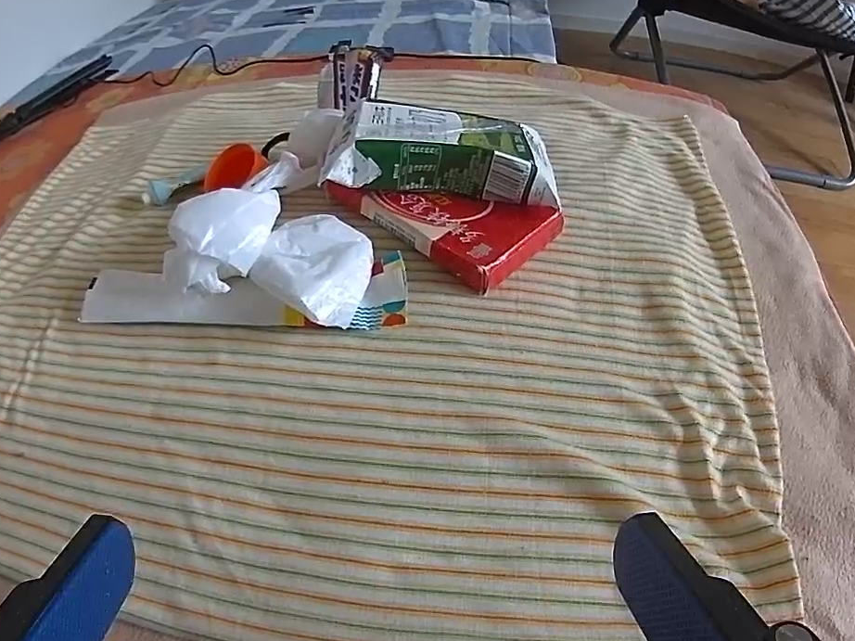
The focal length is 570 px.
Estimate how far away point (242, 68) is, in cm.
61.9
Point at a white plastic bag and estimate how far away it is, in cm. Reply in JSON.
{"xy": [312, 262], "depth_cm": 28.8}
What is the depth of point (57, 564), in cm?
8.5
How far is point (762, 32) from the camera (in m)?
0.697
